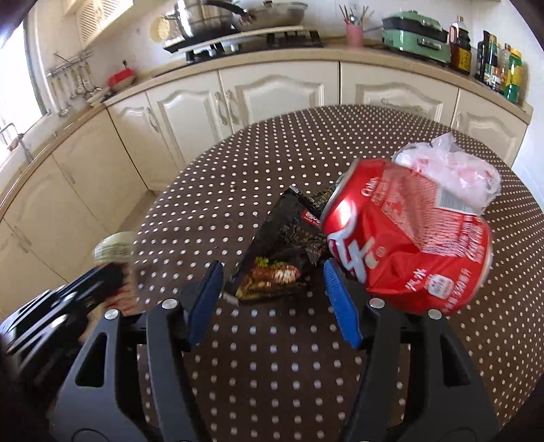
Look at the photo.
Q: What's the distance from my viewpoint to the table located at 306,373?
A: ~8.9cm
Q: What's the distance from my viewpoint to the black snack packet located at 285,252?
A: ~13.1cm
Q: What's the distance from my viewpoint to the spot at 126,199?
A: ~113.0cm
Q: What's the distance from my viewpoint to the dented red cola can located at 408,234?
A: ~9.5cm
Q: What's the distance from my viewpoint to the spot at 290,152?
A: ~23.5cm
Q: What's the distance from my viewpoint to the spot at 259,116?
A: ~71.2cm
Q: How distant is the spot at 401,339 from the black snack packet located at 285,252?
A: ~8.7cm
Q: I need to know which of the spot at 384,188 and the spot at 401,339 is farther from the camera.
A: the spot at 384,188
